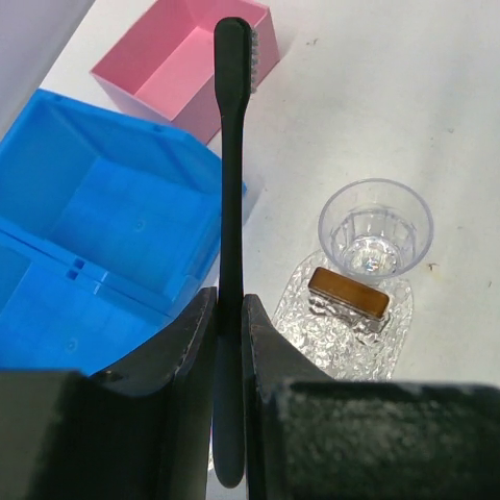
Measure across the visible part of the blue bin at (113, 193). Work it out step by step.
True size ≈ 14.8 cm
Opposite edges: (69, 265), (146, 121)
Apparent size = sqrt((146 - 69)^2 + (265 - 121)^2) = 163 px
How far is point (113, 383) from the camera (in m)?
0.07
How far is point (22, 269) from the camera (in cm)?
48.2
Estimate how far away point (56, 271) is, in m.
0.35
